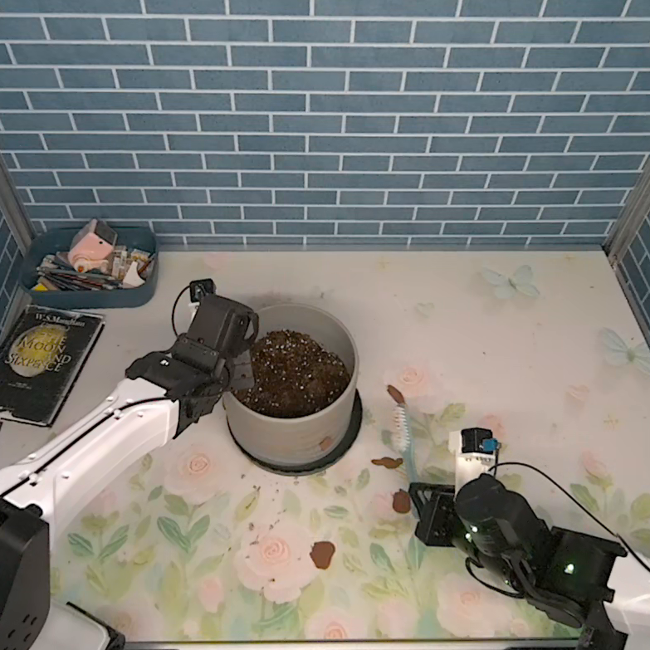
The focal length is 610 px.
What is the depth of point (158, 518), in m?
0.888
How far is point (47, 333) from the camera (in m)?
1.077
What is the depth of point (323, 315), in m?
0.913
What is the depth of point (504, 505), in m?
0.615
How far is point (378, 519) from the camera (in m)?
0.888
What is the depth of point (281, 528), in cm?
88.1
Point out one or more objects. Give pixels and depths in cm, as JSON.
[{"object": "teal tray with clutter", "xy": [91, 265], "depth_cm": 112.9}, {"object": "black book gold cover", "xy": [26, 381], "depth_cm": 101.2}]
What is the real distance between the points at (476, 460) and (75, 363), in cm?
67.2
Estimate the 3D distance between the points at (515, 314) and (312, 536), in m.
0.579
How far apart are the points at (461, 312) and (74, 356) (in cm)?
69.7
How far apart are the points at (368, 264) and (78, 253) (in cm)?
55.3
